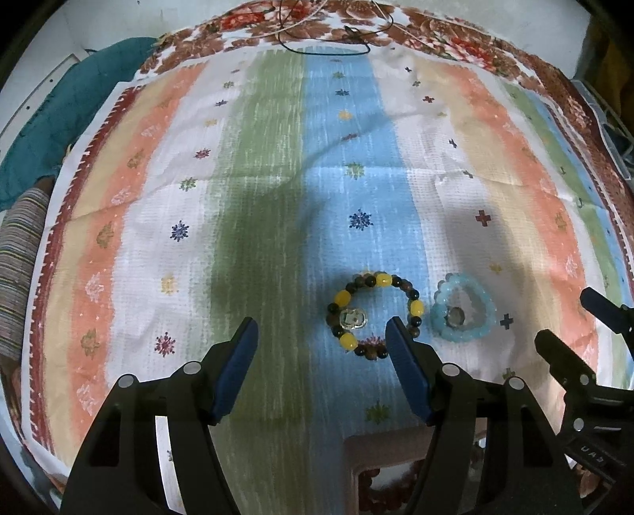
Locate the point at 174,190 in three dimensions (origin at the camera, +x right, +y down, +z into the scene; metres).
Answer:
(-0.170, -0.082, 0.239)

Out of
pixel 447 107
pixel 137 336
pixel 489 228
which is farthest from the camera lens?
pixel 447 107

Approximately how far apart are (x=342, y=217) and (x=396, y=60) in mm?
417

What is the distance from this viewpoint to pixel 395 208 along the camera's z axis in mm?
233

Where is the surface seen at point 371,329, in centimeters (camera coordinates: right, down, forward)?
(4.1, 5.7, 19.3)

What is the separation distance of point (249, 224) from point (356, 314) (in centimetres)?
13.0

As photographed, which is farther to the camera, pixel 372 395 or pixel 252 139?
pixel 252 139

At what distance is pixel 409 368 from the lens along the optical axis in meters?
0.083

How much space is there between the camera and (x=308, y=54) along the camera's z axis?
1.186ft

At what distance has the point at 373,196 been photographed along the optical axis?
23.9 centimetres

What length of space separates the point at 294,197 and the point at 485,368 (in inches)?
9.98

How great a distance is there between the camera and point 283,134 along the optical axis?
270 millimetres

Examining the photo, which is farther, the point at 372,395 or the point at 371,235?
the point at 371,235

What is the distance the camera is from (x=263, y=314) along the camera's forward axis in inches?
7.65

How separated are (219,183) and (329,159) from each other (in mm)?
124

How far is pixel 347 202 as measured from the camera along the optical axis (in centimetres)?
23.5

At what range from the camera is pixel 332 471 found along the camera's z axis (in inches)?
5.67

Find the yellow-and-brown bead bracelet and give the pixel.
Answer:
(375, 313)
